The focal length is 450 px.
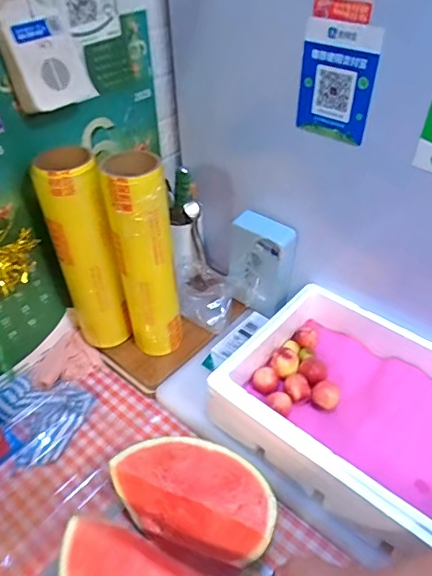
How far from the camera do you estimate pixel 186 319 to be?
34.71 inches

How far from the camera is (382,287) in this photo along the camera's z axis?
2.550 ft

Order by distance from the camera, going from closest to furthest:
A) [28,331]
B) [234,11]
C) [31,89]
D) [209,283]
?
1. [31,89]
2. [234,11]
3. [28,331]
4. [209,283]

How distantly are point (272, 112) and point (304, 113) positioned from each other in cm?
7.8

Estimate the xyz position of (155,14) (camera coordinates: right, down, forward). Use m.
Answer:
(-0.103, -0.462, 0.762)

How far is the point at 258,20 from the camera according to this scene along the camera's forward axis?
0.677 m

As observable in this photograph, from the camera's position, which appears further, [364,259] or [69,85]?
[364,259]

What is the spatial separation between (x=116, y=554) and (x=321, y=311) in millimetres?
506

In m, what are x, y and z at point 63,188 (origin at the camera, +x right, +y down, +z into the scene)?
(-0.217, -0.141, 0.639)

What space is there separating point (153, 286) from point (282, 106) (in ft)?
1.168

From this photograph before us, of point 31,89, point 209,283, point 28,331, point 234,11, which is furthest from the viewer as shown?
point 209,283

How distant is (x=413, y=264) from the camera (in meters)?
0.723

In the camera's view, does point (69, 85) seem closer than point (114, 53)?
Yes

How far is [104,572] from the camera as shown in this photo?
520mm

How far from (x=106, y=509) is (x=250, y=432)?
249 millimetres

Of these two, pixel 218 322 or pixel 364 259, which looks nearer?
pixel 364 259

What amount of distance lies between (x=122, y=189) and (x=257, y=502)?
44.6 centimetres

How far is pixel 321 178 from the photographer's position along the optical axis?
740 millimetres

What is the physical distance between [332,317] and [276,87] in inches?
15.82

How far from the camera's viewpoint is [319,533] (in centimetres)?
63.3

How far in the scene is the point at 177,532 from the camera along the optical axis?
59.9 centimetres

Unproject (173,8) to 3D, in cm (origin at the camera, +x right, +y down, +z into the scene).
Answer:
(-7.1, -46.5, 75.2)

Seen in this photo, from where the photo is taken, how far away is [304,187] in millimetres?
773
